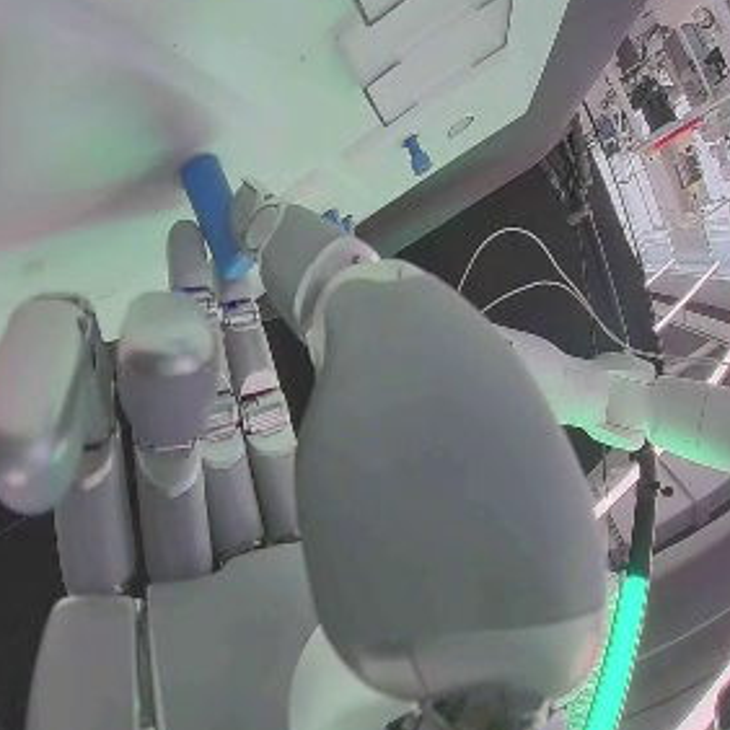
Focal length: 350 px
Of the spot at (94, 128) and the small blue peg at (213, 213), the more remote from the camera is the small blue peg at (213, 213).
